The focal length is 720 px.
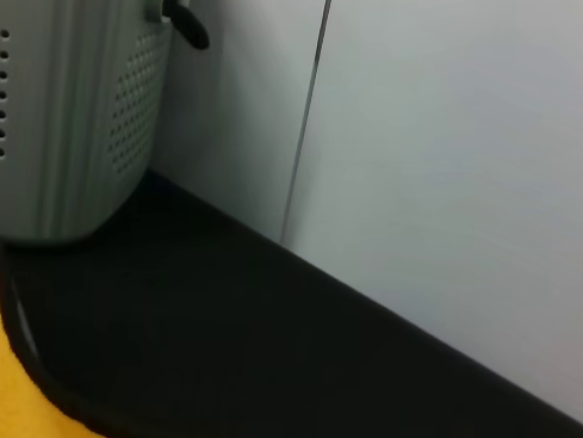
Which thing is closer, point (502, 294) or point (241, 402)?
point (241, 402)

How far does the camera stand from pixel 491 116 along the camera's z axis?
1.497ft

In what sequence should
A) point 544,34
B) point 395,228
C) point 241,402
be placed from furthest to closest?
point 395,228 → point 544,34 → point 241,402

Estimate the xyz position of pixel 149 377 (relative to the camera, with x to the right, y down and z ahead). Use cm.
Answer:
(-6.8, 7.6, 35.5)

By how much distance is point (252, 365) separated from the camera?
1.269 ft

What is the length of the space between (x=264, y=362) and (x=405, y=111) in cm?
20.4

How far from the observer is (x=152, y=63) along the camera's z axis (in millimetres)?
487

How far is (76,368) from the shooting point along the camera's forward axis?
0.348 metres

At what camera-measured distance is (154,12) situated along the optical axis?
0.447 m

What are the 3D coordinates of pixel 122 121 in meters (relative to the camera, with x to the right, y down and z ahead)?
(-0.104, -0.061, 0.452)

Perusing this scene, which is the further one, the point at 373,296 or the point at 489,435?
the point at 373,296

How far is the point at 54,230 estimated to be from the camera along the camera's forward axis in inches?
17.05

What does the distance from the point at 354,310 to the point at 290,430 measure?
0.465ft

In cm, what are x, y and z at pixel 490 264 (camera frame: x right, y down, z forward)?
(13.3, 3.0, 47.7)

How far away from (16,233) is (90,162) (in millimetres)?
56

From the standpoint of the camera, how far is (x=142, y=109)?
0.497 metres

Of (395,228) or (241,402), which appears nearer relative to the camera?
(241,402)

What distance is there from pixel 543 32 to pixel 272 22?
208 mm

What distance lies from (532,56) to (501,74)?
0.022 m

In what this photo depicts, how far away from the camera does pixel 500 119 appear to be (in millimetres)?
453

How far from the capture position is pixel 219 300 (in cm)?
44.3

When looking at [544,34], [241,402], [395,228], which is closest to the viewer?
[241,402]

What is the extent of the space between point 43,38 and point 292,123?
0.222 meters
